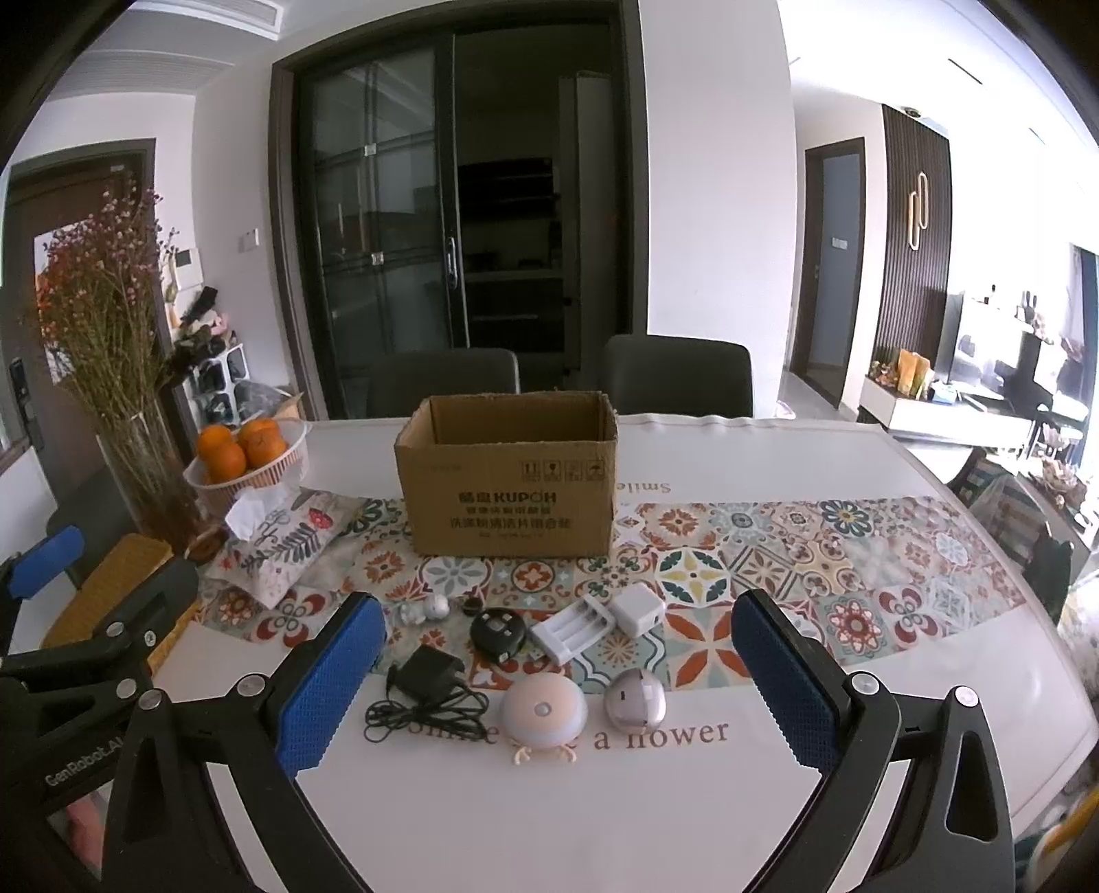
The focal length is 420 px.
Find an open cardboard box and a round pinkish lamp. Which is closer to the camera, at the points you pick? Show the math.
Open cardboard box: pixel (507, 481), depth ≈ 43.3 cm
Round pinkish lamp: pixel (545, 711), depth ≈ 29.4 cm
Compare the depths: 29.4 < 43.3
Answer: round pinkish lamp
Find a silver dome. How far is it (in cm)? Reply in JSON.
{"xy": [636, 699], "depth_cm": 30.3}
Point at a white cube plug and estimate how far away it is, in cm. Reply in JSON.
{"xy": [637, 610], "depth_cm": 38.7}
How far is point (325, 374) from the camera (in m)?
1.78
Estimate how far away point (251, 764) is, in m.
0.04
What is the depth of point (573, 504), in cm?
44.8
